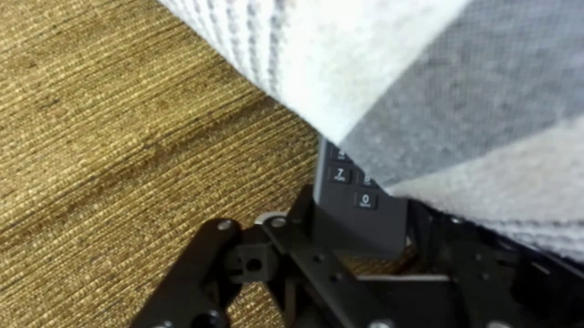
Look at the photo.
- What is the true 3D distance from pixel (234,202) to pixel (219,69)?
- around 65 millimetres
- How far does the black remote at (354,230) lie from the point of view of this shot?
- around 146 millimetres
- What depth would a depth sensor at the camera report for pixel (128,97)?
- around 157 millimetres
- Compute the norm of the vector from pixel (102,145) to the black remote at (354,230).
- around 119 millimetres
